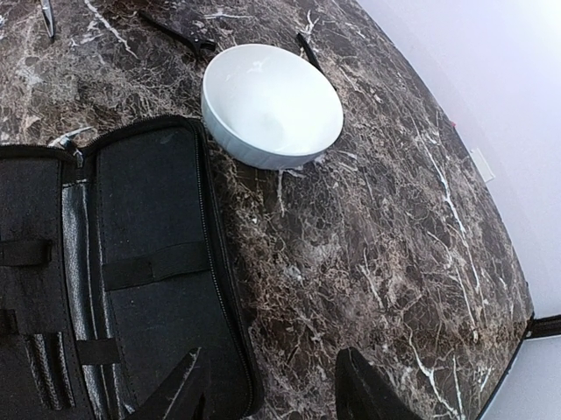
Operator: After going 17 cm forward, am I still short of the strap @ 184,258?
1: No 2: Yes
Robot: 1
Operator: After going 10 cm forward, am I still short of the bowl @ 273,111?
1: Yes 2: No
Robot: 1
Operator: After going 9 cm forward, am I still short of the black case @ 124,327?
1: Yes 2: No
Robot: 2
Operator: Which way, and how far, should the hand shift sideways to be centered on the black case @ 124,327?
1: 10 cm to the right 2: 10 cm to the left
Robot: 2
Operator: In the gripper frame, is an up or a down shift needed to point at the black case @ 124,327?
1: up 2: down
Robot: 2
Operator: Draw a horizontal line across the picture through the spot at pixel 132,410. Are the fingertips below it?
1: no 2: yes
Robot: 1
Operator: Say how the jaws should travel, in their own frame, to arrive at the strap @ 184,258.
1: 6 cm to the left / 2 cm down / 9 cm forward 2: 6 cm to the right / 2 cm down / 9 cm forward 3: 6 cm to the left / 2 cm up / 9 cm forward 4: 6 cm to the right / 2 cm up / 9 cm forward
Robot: 1
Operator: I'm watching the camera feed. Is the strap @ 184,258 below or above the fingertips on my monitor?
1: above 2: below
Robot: 1
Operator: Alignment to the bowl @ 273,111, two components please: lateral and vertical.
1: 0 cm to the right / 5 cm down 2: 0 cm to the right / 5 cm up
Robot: 2
